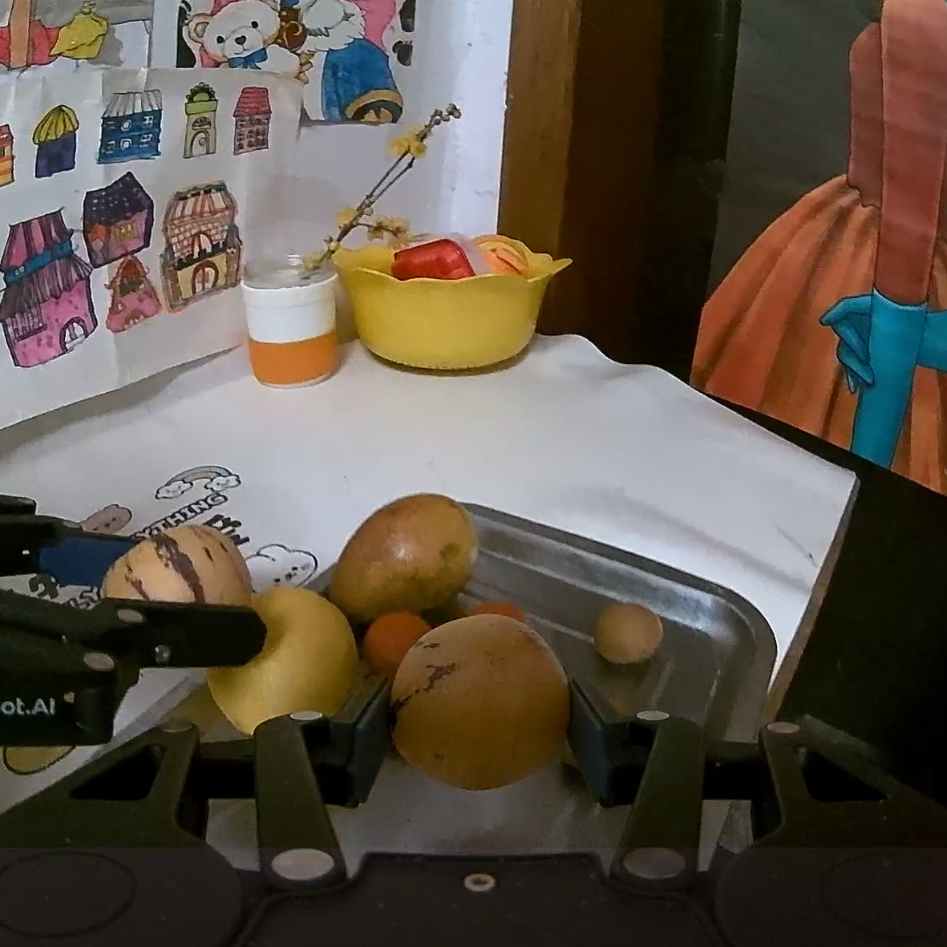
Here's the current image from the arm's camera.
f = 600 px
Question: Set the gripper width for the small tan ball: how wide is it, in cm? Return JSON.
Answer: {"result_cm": 3.2}

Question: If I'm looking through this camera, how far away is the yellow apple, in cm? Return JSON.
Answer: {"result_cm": 19.3}

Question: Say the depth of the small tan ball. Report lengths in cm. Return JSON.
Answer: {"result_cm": 24.5}

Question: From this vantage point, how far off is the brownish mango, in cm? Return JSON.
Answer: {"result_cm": 25.0}

